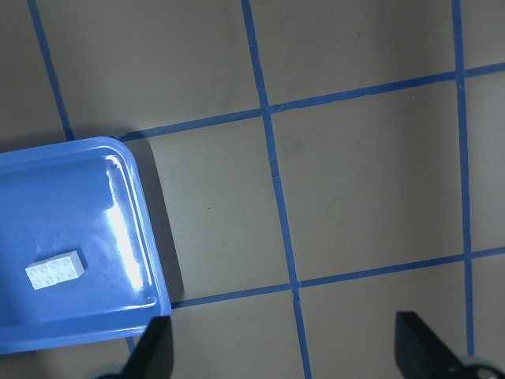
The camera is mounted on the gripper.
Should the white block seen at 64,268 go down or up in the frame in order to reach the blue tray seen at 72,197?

up

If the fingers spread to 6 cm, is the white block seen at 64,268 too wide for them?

no

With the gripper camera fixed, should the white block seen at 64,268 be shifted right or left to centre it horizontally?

right

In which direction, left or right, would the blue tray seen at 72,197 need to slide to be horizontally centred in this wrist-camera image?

right

